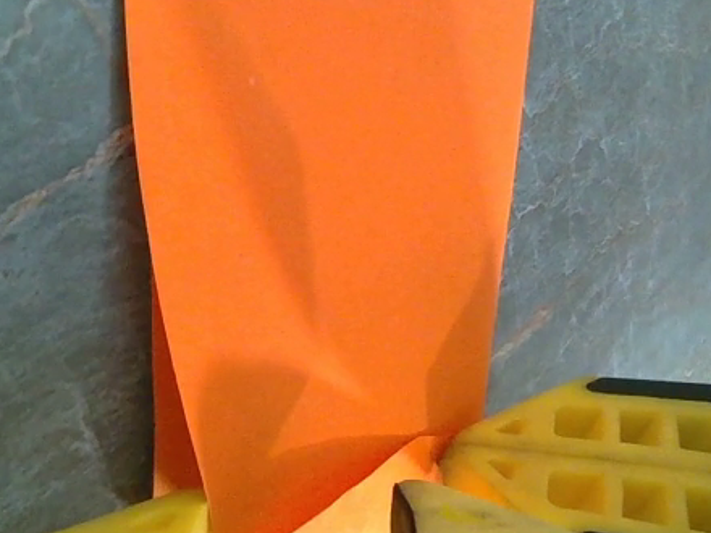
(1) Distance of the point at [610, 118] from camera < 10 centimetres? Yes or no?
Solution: No
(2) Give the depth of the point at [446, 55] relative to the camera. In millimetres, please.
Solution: 134 millimetres
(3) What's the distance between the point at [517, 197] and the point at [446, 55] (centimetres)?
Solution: 4.6 centimetres
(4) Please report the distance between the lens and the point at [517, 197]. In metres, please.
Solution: 0.164 metres
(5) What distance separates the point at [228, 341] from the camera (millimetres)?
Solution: 100 millimetres
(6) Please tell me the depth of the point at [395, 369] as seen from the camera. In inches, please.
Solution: 5.2 inches
